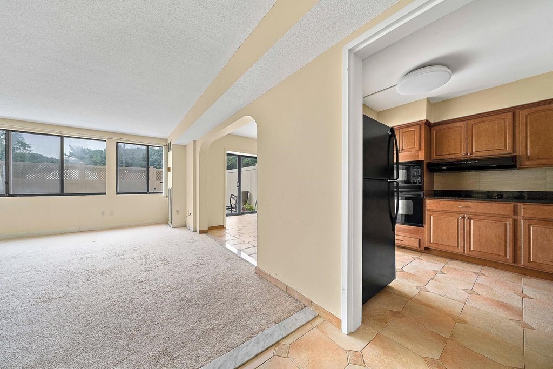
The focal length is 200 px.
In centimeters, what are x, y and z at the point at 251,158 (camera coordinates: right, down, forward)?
(-98, -106, 786)

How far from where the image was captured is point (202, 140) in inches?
169

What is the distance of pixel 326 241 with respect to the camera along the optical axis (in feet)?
5.24

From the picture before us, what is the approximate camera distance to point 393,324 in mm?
1521

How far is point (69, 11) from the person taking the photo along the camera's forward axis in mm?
1541

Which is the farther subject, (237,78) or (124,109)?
(124,109)

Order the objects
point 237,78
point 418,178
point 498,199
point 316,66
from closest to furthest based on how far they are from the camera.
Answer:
point 316,66 < point 237,78 < point 498,199 < point 418,178

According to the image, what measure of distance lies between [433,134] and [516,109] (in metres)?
0.89

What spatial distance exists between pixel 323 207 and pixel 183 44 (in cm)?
205

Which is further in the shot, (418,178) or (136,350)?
(418,178)

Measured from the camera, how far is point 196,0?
56.8 inches

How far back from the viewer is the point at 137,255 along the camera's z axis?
120 inches

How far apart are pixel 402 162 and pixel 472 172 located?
1.00m

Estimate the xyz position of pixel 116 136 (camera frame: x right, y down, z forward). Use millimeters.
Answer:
(-4053, -1203, 4988)

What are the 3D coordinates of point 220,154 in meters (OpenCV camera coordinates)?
(-1.44, -0.78, 5.07)

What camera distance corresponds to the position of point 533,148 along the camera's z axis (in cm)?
249

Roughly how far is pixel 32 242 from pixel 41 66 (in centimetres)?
342

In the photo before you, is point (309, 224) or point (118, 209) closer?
point (309, 224)

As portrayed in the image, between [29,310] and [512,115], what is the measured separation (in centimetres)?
573

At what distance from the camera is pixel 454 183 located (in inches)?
129

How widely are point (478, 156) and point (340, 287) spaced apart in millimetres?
3083

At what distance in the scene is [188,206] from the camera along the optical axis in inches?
198

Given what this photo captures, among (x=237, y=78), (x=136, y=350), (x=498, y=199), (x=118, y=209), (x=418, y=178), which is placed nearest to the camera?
(x=136, y=350)
